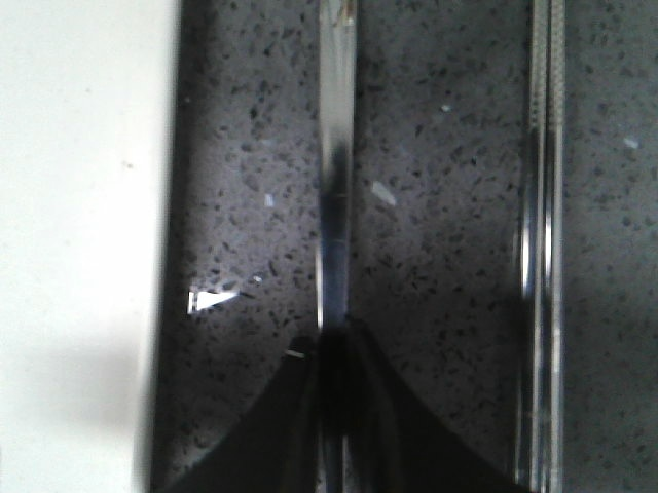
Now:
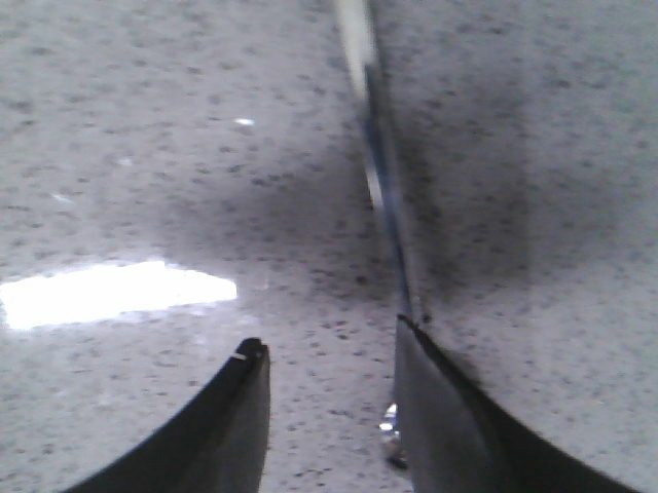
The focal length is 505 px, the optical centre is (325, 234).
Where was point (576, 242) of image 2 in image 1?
out of view
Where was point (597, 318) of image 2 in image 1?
out of view
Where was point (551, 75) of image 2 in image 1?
out of view
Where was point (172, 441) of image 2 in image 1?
on the gripper
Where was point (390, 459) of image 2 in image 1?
out of view
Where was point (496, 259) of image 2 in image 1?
out of view
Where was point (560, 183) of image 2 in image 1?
out of view
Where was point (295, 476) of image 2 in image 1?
out of view
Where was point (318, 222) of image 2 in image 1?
out of view
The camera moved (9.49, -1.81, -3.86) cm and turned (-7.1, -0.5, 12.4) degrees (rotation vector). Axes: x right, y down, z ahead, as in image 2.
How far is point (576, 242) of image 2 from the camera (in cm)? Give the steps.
In image 1: out of view, so can't triangulate
Estimated depth ≈ 17.4 cm
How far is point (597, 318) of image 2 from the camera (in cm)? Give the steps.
In image 1: out of view, so can't triangulate
Estimated depth ≈ 18.0 cm
